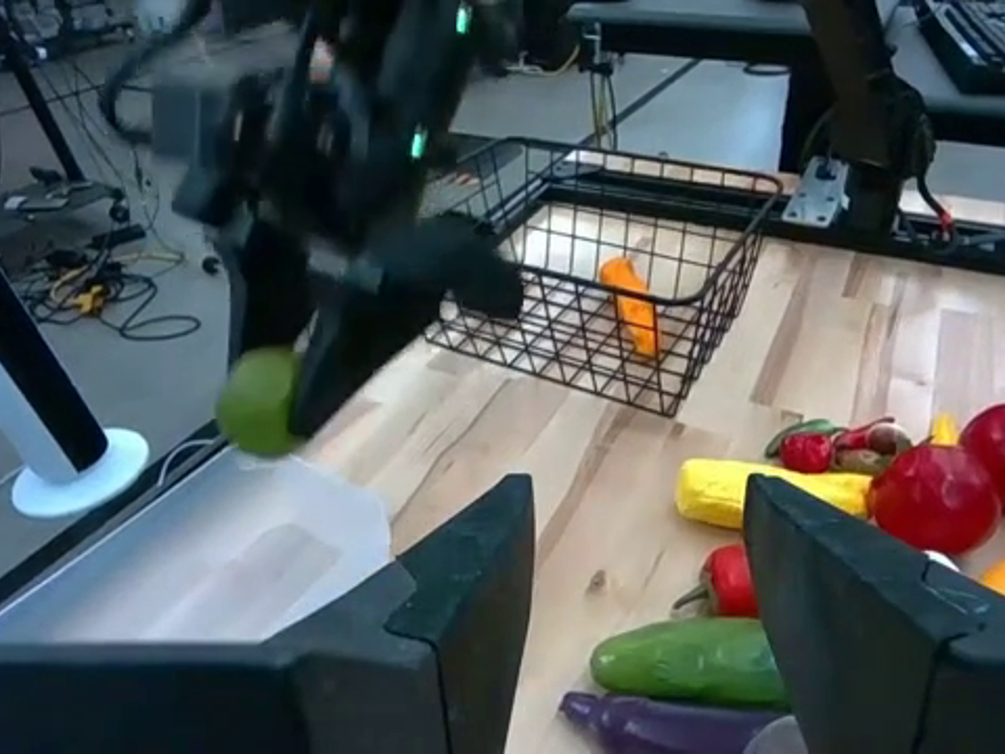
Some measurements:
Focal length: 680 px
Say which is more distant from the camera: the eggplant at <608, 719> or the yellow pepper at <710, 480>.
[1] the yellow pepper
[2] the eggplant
1
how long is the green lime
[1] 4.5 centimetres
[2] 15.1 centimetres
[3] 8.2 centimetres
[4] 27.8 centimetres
1
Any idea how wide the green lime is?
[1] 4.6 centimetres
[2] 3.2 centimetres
2
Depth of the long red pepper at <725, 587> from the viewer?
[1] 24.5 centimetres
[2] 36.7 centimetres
2
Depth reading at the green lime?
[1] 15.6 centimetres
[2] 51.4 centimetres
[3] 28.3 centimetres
3
